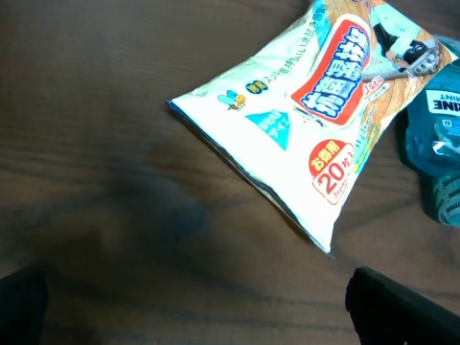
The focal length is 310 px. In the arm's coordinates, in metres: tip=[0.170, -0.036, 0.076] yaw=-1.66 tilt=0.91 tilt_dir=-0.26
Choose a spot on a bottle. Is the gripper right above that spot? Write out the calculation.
Bottle: pixel (451, 138)
Spot straight below the gripper: (157, 297)
Offset right in the picture ≈ 0.203 m
Offset up in the picture ≈ 0.111 m
Picture right, in the arm's axes = (cos(yaw), sin(yaw)) = (cos(-1.66), sin(-1.66)) = (-0.089, -0.996)
Picture up, in the arm's axes = (-sin(yaw), cos(yaw)) = (0.996, -0.089)
Move = offset right × picture right + offset up × picture up = 0.203 × (-0.089, -0.996) + 0.111 × (0.996, -0.089) = (0.092, -0.212) m
Goal = tip + move = (0.170, -0.036) + (0.092, -0.212) = (0.262, -0.248) m
Distance to move = √(0.092² + (-0.212)²) = 0.231 m
Lined up (within 0.02 m)? 0.231 ≥ 0.02, so no
